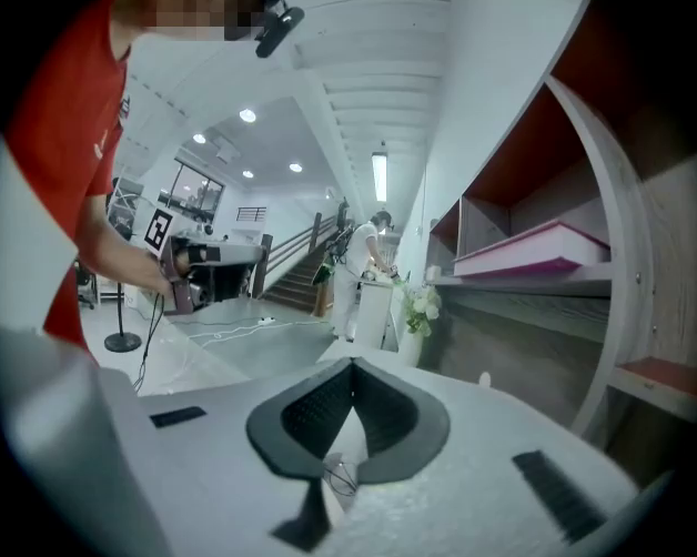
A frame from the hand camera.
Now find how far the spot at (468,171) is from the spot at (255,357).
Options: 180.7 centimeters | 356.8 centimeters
180.7 centimeters
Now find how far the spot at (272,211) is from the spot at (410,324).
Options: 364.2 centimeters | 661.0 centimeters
364.2 centimeters
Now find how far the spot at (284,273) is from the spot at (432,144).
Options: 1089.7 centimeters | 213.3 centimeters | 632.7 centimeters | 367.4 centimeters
367.4 centimeters
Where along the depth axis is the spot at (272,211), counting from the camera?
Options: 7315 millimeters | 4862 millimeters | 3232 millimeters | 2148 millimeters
3232 millimeters
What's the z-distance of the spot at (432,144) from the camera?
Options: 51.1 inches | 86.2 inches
51.1 inches
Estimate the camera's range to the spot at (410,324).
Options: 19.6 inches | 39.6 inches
19.6 inches
